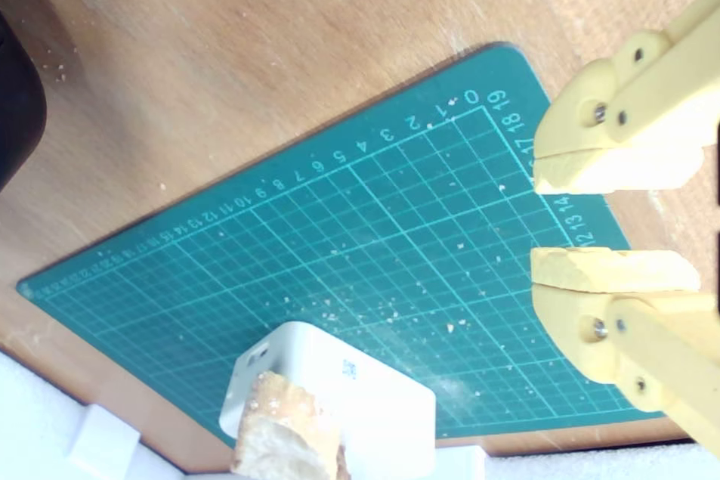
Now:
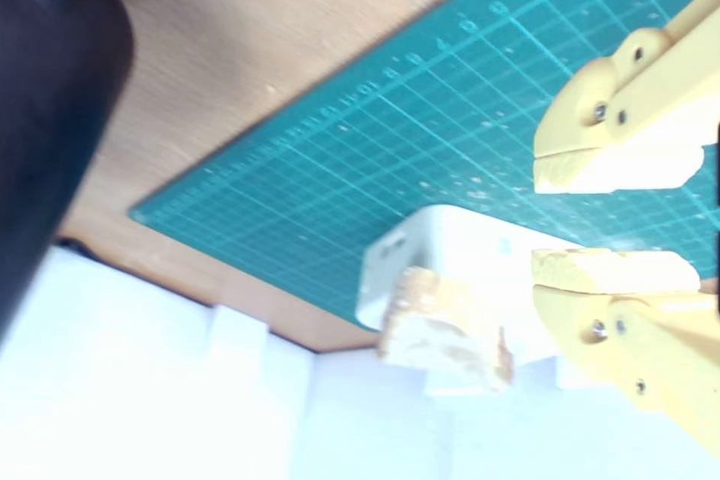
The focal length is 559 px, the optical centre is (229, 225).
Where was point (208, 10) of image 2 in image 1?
[119, 111]
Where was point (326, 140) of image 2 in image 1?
[206, 243]
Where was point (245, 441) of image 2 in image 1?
out of view
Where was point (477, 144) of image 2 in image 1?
[327, 269]
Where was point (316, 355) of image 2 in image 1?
[186, 476]
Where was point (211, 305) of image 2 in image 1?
[85, 404]
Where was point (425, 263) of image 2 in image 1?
[281, 372]
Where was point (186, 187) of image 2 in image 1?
[78, 267]
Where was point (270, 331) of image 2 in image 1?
[141, 441]
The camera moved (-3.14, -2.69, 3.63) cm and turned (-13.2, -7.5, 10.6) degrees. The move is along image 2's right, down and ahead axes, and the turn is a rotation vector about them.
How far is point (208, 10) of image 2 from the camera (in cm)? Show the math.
In image 1: (119, 111)
Lens distortion: small
Without the rotation = (119, 111) rotated by (13.2, 7.5, -10.6) degrees = (156, -11)
Parallax in x = 156 - 208 = -52 px
Pixels from centre = 156 - 229 = -73 px
Depth = (focal length * move right - pixels from centre * move ahead) / parallax = (559 * (-3.14) - (-73) * 3.63) / (-52) = (-1755.26 - (-264.99)) / (-52) = -1490.27 / (-52) = 28.7 cm
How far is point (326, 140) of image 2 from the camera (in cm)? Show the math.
In image 1: (206, 243)
Lens distortion: small
Without the rotation = (206, 243) rotated by (13.2, 7.5, -10.6) degrees = (271, 110)
Parallax in x = 271 - 326 = -55 px
Pixels from centre = 271 - 229 = 42 px
Depth = (focal length * move right - pixels from centre * move ahead) / parallax = (559 * (-3.14) - 42 * 3.63) / (-55) = (-1755.26 - 152.46) / (-55) = -1907.72 / (-55) = 34.7 cm
